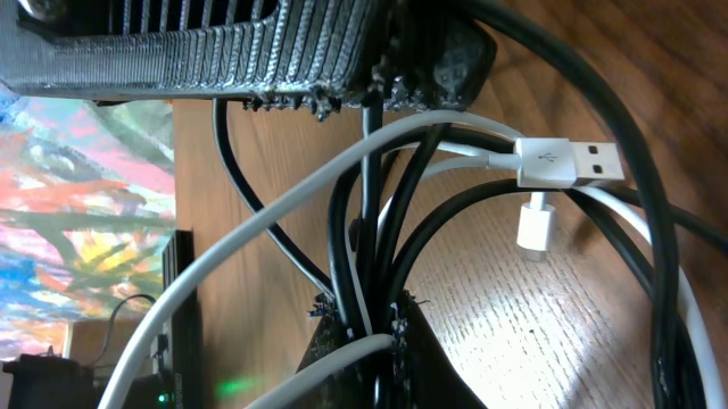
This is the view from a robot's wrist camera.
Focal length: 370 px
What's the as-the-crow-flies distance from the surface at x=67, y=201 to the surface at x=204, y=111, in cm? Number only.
60.6

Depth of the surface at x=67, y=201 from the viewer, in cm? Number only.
88.6

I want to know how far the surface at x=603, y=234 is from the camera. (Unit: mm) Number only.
133

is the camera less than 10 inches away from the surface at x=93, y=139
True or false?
False

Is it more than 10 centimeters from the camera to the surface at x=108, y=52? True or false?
False

